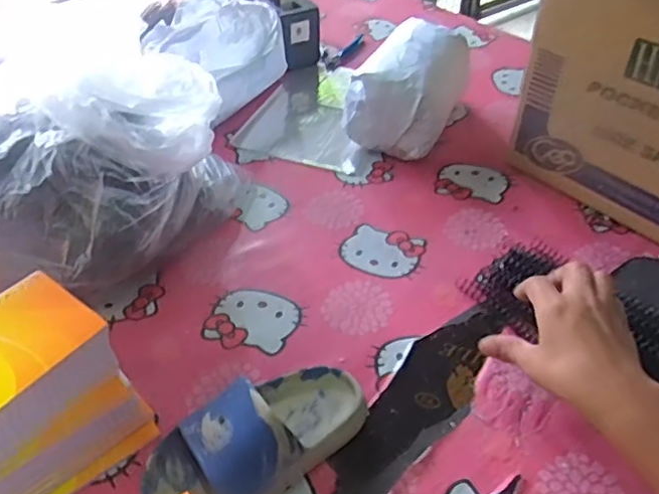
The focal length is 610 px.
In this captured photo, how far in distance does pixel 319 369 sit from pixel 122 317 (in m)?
0.197

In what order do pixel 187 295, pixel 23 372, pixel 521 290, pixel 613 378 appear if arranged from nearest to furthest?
pixel 23 372 → pixel 613 378 → pixel 521 290 → pixel 187 295

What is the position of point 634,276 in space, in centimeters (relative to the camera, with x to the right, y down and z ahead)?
(30.0, 2.8, 62.2)

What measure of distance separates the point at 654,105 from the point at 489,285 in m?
0.228

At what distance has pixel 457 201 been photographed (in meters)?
0.698

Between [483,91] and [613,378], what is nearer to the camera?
[613,378]

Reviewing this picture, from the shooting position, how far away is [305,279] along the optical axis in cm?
61.0

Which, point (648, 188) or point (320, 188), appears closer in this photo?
point (648, 188)

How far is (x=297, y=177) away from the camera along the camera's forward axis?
72.4 centimetres

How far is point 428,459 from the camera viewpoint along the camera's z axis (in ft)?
1.558

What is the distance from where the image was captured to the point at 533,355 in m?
0.468

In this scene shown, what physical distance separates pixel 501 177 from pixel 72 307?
1.686 ft

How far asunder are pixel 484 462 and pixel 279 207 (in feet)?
1.132

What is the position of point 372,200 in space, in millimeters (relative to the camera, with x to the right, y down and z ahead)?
(49, -54, 703)

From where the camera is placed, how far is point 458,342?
55.9 cm

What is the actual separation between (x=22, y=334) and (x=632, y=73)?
0.572 m

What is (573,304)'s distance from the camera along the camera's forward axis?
464 mm

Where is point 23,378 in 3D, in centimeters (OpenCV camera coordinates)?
(-19.4, 8.3, 38.6)

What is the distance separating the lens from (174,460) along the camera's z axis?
446 millimetres

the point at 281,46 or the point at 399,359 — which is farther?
the point at 281,46

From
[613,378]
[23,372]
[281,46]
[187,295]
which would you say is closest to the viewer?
[23,372]

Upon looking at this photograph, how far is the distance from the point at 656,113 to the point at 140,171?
479 millimetres

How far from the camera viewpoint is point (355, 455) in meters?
0.477
